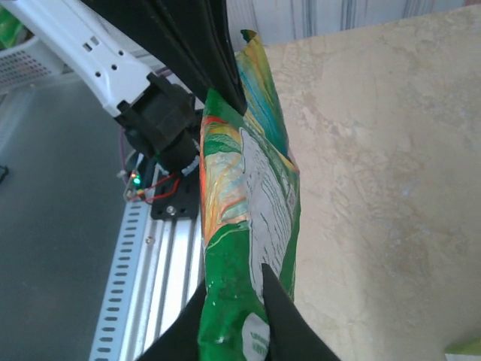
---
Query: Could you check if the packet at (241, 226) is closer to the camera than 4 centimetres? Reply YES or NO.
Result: NO
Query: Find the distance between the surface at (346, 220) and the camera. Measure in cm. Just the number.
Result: 35.9
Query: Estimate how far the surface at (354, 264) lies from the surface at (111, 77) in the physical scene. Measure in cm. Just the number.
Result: 33.5
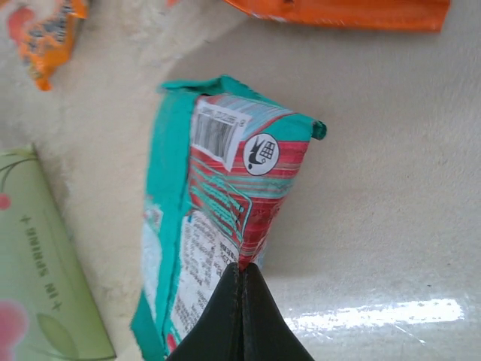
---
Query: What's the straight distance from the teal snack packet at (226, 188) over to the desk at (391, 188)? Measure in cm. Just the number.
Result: 8.4
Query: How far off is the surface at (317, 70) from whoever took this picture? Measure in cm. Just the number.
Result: 14.6
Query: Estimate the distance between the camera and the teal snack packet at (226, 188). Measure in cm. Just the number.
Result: 10.6
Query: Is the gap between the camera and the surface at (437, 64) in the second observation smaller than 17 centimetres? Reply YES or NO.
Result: YES
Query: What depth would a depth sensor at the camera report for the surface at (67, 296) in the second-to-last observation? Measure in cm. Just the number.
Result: 40.2
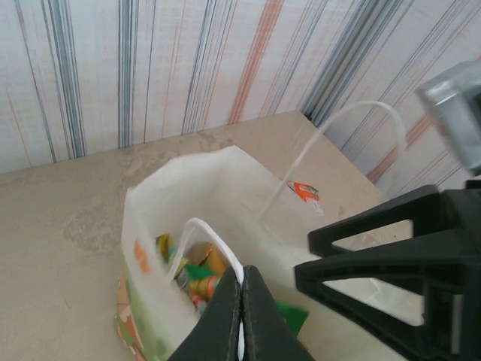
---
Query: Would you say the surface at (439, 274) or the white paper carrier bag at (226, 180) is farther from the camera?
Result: white paper carrier bag at (226, 180)
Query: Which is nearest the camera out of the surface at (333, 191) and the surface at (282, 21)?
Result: surface at (282, 21)
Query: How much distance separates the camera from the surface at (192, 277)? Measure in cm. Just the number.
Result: 29.0
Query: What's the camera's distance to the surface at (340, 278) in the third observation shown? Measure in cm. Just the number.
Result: 14.1
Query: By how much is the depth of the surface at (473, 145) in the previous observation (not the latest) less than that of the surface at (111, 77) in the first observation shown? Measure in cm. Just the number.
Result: 18.8
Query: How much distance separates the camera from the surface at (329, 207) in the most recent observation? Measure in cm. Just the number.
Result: 63.3
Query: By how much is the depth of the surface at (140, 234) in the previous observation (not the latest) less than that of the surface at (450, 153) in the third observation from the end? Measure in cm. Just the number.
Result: 14.8
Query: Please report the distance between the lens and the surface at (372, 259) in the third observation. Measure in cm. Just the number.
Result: 12.7
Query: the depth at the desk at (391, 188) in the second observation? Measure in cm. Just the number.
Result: 14.0
